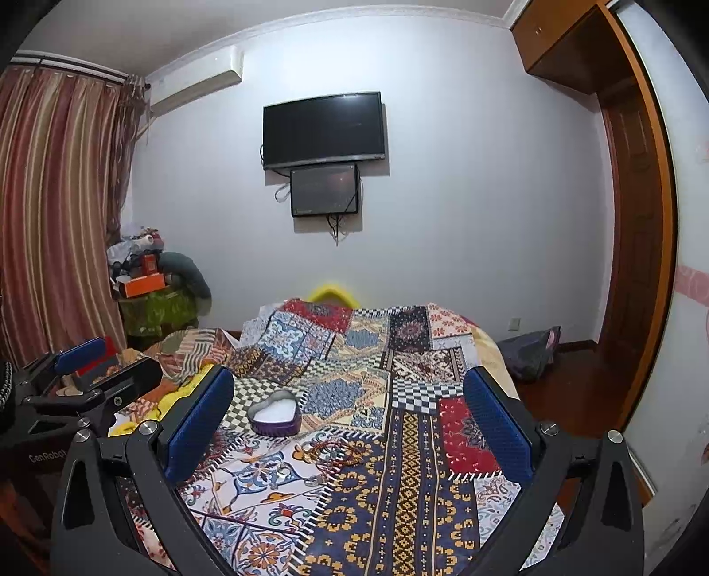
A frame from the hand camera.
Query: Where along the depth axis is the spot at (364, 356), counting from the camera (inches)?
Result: 29 inches
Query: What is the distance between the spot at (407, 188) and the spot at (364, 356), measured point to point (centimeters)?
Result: 110 centimeters
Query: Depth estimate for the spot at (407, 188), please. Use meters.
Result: 1.46 meters
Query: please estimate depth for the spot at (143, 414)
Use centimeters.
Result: 61 centimeters
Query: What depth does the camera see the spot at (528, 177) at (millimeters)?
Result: 1311 millimeters
